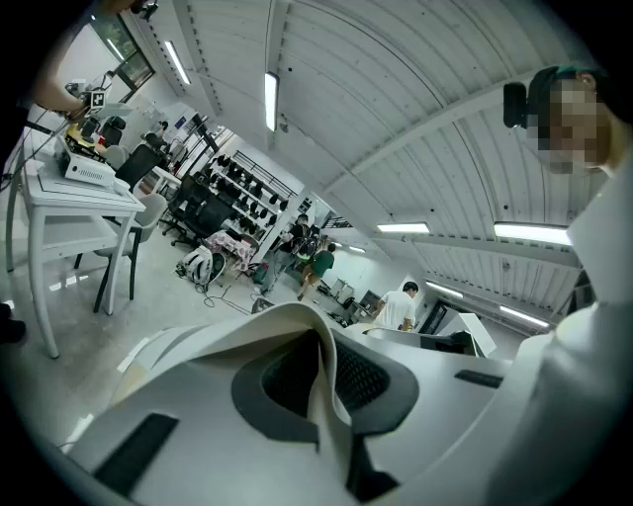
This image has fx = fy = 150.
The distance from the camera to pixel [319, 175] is 357 cm.
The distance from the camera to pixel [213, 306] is 141 cm.
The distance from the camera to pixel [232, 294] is 195 cm.
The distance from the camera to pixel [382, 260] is 541 cm.
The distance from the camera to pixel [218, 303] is 152 cm.
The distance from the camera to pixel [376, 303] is 446 cm.
